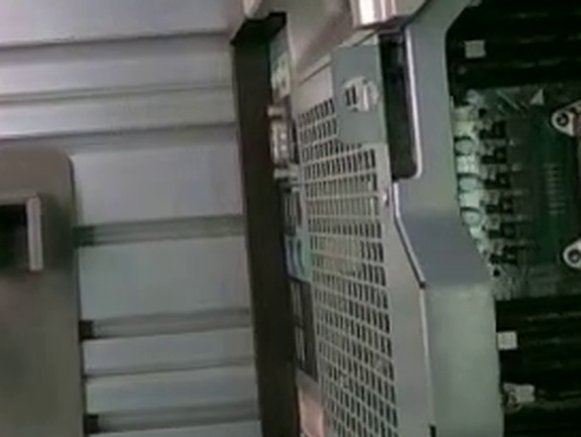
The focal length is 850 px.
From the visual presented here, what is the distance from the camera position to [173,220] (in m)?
0.36

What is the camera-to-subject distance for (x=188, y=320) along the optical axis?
36.1 cm

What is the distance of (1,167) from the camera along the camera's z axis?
1.113ft

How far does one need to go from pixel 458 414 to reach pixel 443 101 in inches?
2.96

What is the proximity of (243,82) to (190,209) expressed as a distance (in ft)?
0.19

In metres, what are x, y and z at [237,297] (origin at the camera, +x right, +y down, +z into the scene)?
(-0.023, 0.034, 0.364)

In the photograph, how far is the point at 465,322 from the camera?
0.20 meters

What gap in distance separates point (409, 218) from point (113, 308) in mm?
177

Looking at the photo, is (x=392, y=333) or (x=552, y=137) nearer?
(x=392, y=333)

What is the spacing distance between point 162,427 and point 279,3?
18.3 centimetres

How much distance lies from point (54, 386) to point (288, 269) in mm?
109

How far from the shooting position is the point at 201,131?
36.1 cm

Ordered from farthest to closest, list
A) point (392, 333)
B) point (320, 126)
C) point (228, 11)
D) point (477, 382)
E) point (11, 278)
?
point (228, 11) > point (11, 278) > point (320, 126) > point (392, 333) > point (477, 382)

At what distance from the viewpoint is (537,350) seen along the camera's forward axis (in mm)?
367

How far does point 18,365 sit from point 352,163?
177mm

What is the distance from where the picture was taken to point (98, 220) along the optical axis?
1.155ft

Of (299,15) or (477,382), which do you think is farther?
(299,15)

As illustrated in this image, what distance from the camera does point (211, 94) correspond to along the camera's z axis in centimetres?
36.1

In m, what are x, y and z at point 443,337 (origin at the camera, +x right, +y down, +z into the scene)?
(0.034, 0.027, 0.202)

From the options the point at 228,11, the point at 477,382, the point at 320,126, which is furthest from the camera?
the point at 228,11

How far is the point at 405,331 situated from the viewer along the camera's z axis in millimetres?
214

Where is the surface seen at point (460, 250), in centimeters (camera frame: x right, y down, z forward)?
(3.9, 0.7, 20.8)

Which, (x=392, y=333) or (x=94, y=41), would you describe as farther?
(x=94, y=41)
